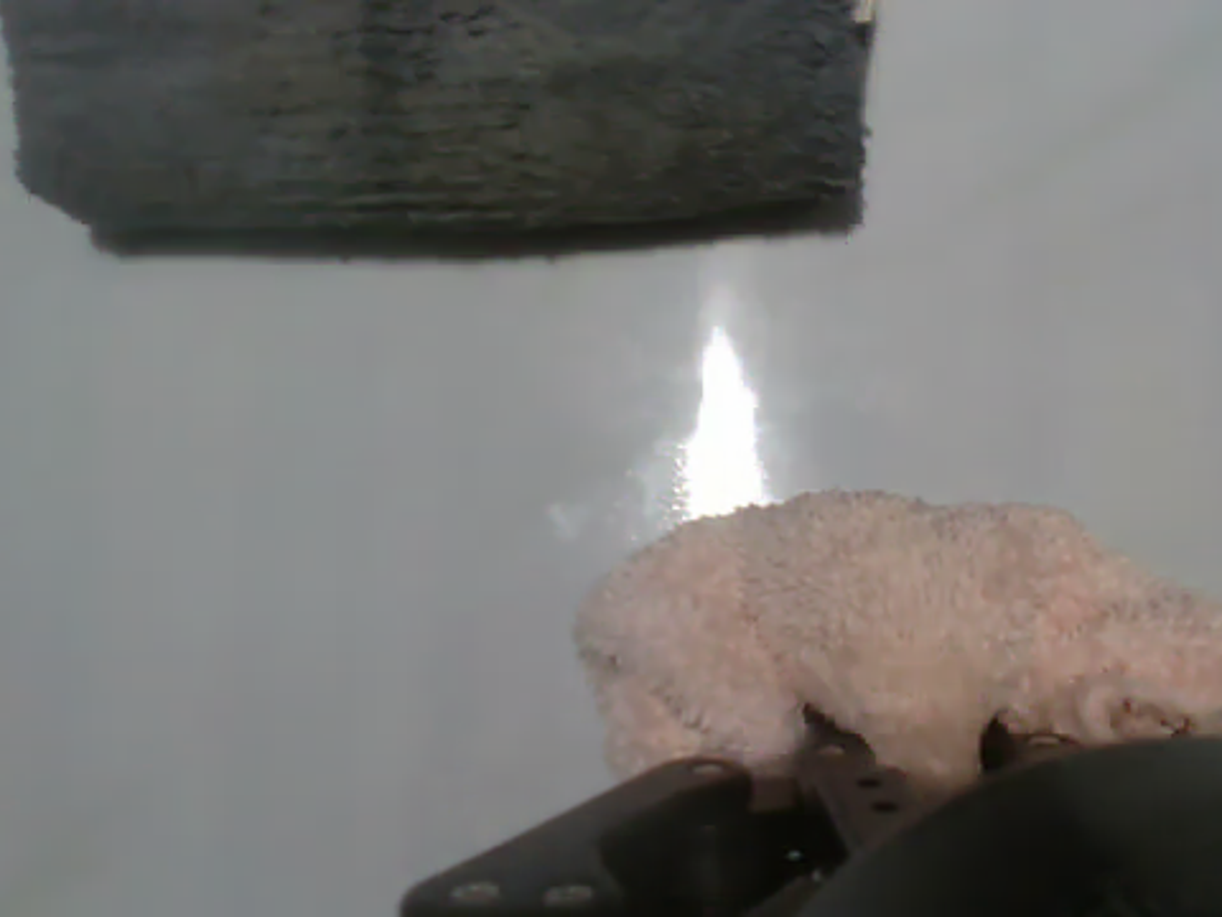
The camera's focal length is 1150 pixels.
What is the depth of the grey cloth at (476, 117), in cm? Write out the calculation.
Actual span ≈ 18.5 cm
Opposite edges: (16, 117), (861, 117)
Span in pixels = 861 - 16 = 845 px
Distance = focal length × actual span / span in pixels = 1150 × 18.5 / 845 = 25.2 cm
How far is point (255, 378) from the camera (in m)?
0.276
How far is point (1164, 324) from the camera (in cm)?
26.9
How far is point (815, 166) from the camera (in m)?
0.262
